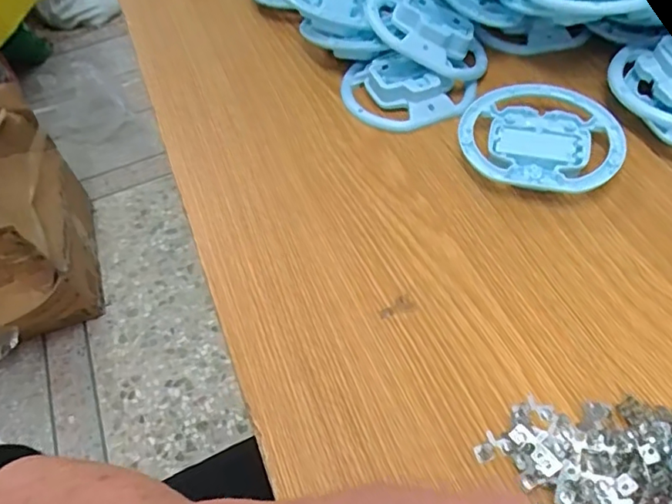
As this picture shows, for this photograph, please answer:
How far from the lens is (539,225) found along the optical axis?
362 millimetres

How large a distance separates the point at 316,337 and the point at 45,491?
155 mm

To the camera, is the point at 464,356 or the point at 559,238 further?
the point at 559,238

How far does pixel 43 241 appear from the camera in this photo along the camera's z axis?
1232 millimetres

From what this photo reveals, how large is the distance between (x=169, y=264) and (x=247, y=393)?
1150mm

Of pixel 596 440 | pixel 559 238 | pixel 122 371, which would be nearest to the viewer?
pixel 596 440

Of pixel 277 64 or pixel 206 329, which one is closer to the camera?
pixel 277 64

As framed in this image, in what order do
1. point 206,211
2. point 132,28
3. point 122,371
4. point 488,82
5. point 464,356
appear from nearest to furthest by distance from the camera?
point 464,356 < point 206,211 < point 488,82 < point 132,28 < point 122,371

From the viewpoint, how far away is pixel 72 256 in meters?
1.263

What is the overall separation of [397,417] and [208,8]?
0.432m

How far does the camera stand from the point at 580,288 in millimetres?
330

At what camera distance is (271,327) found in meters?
0.329

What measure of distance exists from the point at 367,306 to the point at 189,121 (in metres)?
0.223

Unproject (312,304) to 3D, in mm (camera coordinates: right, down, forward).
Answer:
(-14, 31, 337)

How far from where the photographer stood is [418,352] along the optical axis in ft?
1.024

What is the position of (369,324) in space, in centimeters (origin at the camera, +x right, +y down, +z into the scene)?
(1.9, 4.2, 32.5)

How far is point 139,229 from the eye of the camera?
151.5 centimetres

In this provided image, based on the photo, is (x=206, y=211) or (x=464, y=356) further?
(x=206, y=211)

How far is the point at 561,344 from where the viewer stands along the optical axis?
1.012ft

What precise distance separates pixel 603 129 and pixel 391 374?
0.742 ft

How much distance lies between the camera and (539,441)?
26.4cm

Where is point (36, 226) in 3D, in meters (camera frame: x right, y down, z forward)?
(-0.644, -0.056, 1.225)

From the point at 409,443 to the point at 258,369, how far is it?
90 mm
